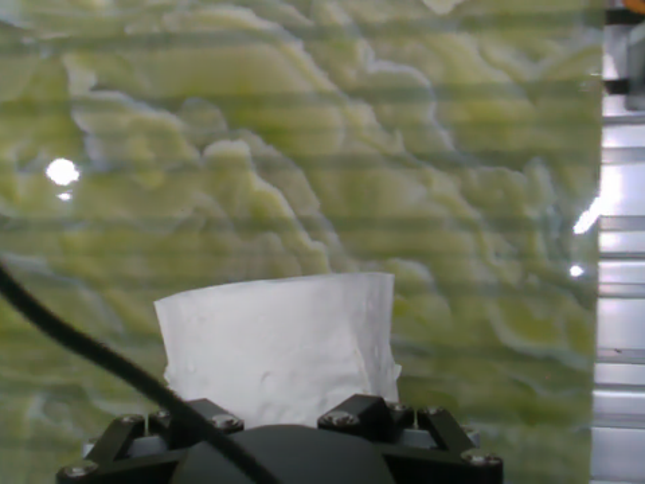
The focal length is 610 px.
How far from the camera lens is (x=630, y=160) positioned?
1.188 feet

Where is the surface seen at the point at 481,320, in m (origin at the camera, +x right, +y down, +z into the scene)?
(0.098, 0.048, 0.380)

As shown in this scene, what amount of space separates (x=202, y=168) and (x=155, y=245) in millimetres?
61

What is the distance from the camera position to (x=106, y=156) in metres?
0.40

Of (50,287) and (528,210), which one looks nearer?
(528,210)

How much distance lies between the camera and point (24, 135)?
1.320 feet

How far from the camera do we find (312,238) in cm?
38.7

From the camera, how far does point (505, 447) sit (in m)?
0.39

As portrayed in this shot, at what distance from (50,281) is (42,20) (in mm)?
174

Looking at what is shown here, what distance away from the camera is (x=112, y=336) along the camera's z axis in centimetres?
41.1

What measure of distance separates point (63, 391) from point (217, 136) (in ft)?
0.69

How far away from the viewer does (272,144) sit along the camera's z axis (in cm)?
38.4

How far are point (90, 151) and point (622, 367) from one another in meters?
0.36

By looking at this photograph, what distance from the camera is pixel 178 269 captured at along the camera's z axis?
0.40 meters

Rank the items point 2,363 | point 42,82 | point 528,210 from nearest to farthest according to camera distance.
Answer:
point 528,210 < point 42,82 < point 2,363

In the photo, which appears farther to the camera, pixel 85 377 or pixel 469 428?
pixel 85 377

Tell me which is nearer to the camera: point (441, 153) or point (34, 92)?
point (441, 153)

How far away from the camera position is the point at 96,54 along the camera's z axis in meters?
0.39

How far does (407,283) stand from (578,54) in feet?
0.54

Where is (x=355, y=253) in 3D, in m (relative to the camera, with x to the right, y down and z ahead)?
(0.021, 0.007, 0.385)

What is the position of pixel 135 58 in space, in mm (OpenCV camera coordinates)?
(-122, -119, 389)

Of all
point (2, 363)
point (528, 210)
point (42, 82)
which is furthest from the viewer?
point (2, 363)

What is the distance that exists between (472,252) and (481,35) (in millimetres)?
128
